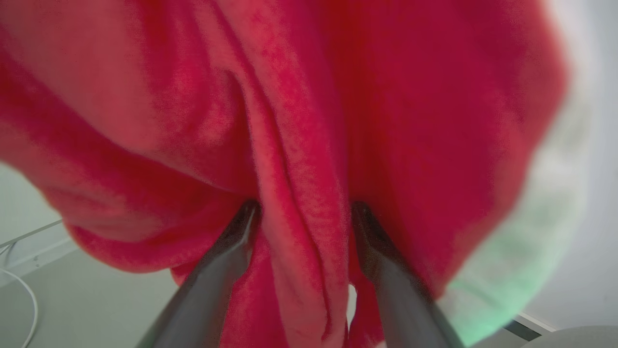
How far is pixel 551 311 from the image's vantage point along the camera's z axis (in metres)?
0.495
